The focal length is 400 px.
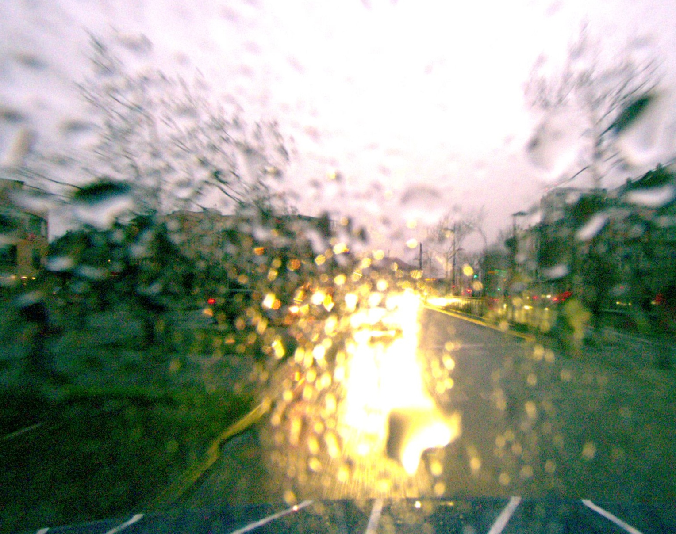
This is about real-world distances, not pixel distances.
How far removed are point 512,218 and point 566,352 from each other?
7.85 meters

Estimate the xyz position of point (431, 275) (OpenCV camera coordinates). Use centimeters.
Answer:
(1196, 111, 4944)

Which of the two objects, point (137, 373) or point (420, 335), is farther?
point (420, 335)

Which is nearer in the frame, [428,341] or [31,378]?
[31,378]

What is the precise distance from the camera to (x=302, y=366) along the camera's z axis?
948cm

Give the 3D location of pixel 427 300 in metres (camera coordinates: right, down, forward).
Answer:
(10.70, 3.97, 46.35)

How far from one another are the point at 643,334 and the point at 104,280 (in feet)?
104

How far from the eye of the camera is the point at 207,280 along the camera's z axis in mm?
45684

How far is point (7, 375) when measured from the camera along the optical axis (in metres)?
8.11

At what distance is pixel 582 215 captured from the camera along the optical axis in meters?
72.6

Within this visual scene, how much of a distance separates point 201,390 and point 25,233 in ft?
192

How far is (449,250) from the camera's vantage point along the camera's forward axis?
34.8 metres

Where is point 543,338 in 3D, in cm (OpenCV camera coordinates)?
(641, 221, 1171)

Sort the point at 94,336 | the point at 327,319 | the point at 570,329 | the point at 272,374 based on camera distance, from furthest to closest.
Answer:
the point at 327,319 > the point at 94,336 > the point at 570,329 > the point at 272,374

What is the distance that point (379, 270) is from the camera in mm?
14269

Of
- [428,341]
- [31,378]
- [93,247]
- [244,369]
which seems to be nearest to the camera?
[31,378]

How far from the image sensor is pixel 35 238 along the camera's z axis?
55.4m

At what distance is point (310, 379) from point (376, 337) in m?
6.52

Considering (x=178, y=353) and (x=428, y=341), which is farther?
(x=428, y=341)

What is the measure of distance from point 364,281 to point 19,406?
163 ft

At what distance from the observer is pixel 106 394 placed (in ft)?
22.1

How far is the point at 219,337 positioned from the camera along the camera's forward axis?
45.4 ft

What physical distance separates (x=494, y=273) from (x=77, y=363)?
5827 cm
